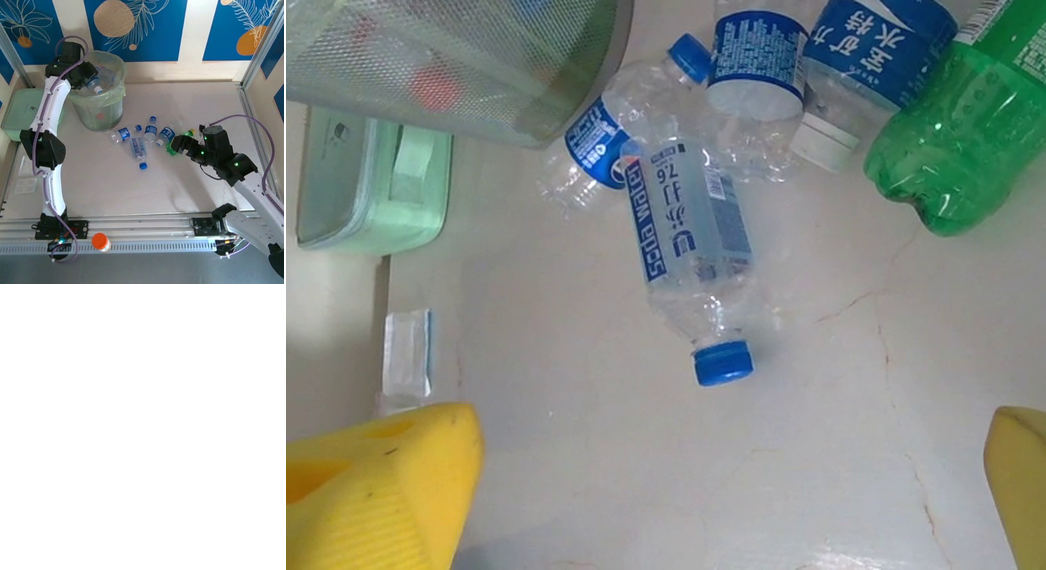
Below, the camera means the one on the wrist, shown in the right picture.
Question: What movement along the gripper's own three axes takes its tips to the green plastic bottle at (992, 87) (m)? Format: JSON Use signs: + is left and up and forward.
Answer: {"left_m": -0.100, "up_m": 0.030, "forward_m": 0.145}

